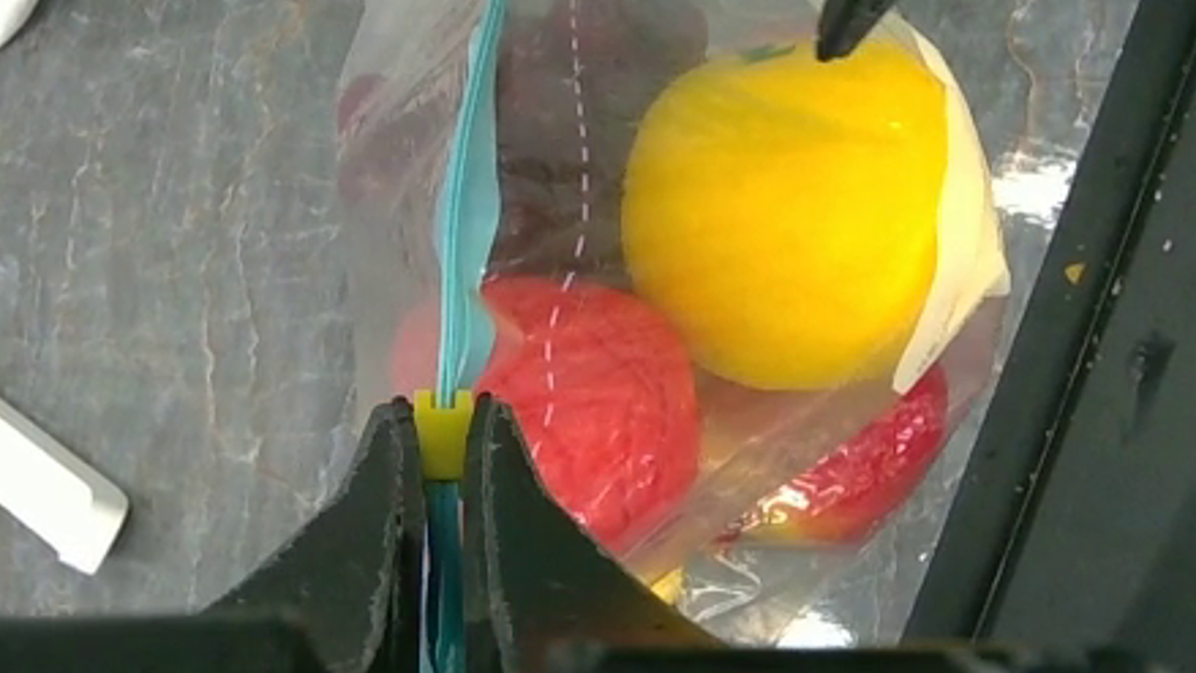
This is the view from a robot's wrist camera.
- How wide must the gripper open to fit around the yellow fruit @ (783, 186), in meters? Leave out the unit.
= 0.061
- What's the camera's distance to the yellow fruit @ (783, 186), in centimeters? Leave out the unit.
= 20.8
